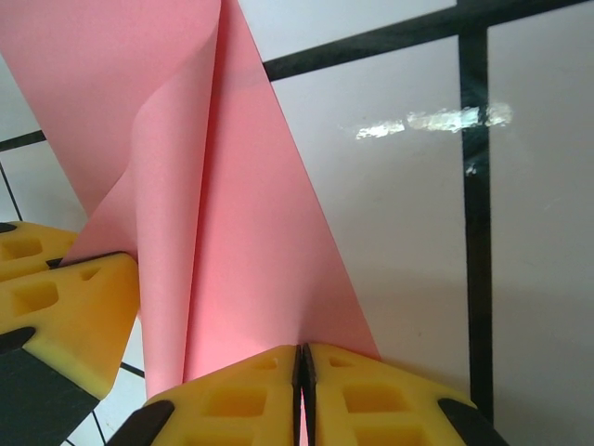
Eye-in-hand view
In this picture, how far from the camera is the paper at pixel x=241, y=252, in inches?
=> Close to 3.7 in.
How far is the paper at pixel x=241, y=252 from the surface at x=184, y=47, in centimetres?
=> That's roughly 5.0 cm.
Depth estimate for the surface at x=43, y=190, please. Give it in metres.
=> It's 0.151 m away.
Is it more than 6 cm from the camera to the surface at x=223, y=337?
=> Yes
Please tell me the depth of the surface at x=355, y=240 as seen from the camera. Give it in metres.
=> It's 0.075 m away.
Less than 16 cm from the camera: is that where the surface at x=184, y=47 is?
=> Yes
